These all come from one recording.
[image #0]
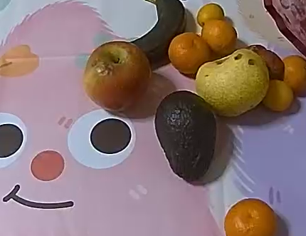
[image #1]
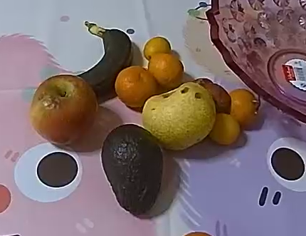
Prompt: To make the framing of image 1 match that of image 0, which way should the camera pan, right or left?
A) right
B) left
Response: B

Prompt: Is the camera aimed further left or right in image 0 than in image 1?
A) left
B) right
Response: A

